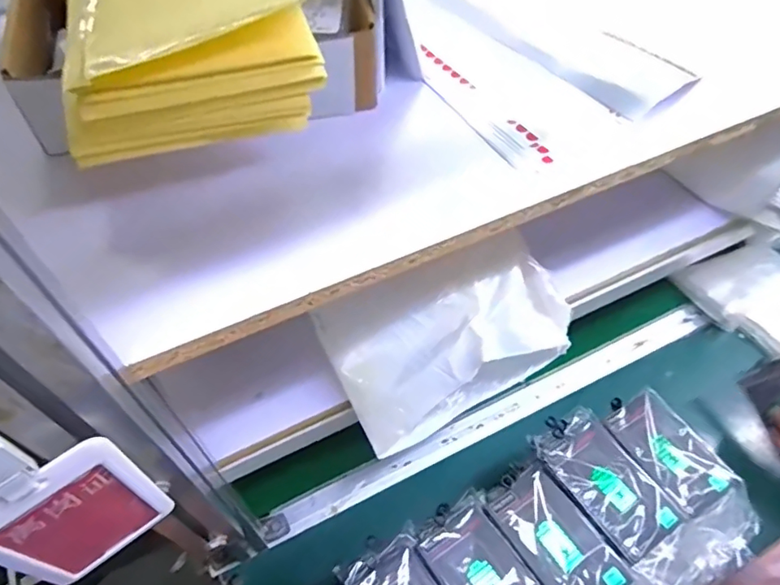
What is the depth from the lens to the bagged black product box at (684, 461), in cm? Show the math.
Edge pixels: (613, 402), (713, 509)
True span parallel to the image plane ≈ 17.3 cm
Apparent span = √((713 − 613)² + (509 − 402)²) = 146 px
Focal length ≈ 530 px
Distance = focal length × true span ÷ apparent span = 530 × 17.3 ÷ 146 = 62.8 cm
